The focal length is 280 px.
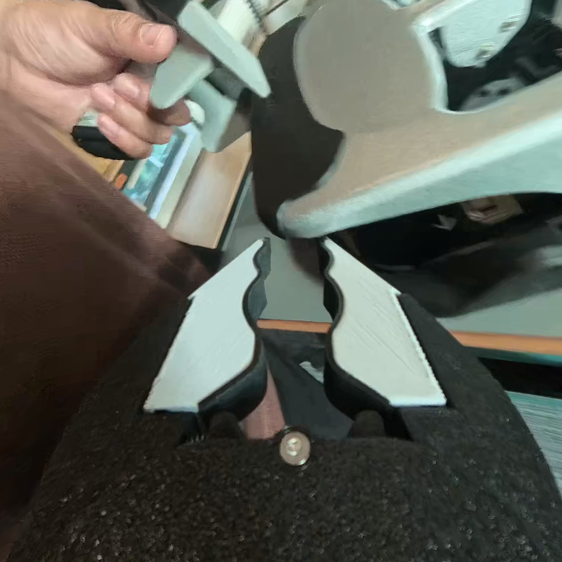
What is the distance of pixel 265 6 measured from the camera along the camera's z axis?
279.0 cm

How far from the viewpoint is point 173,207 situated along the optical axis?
81.94 inches

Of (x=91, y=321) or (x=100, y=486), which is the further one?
(x=91, y=321)

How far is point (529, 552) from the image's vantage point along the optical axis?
40mm

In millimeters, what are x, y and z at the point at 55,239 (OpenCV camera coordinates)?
(-119, -23, 155)

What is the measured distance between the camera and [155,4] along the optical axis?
15.8 cm

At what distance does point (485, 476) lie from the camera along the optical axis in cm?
5.1

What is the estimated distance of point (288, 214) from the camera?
11.9cm

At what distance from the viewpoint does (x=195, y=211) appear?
74.33 inches

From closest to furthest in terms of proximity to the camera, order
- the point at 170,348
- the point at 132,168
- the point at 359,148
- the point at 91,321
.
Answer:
the point at 170,348 → the point at 359,148 → the point at 91,321 → the point at 132,168

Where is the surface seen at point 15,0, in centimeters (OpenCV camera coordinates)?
(-16.7, -17.9, 17.9)

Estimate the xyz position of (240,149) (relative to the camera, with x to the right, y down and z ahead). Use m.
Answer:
(-0.271, -0.904, 1.879)

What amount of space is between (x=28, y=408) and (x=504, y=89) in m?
0.290

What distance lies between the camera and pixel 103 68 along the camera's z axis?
0.195 meters

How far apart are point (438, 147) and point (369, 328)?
0.231 feet

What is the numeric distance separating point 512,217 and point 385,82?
8.6 cm

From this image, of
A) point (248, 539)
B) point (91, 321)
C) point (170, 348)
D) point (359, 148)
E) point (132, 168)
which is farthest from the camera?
point (132, 168)

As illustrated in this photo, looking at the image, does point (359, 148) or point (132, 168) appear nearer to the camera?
point (359, 148)

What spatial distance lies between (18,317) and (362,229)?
17.7 cm

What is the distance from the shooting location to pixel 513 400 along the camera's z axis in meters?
0.685

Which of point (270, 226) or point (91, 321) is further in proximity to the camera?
point (91, 321)

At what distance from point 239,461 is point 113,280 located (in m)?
0.158

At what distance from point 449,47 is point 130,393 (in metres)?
0.218
